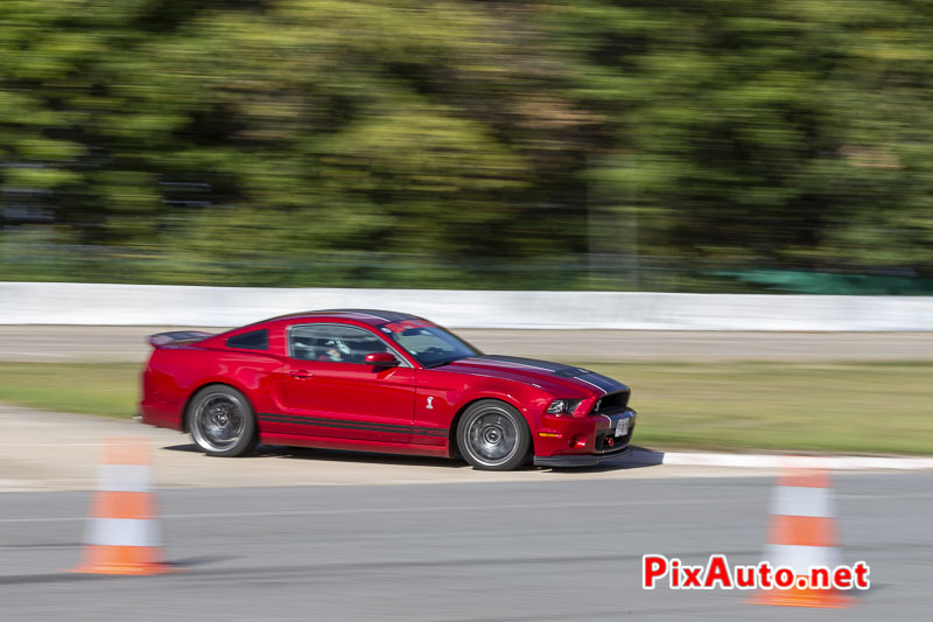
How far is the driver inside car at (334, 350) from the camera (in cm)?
2059.4
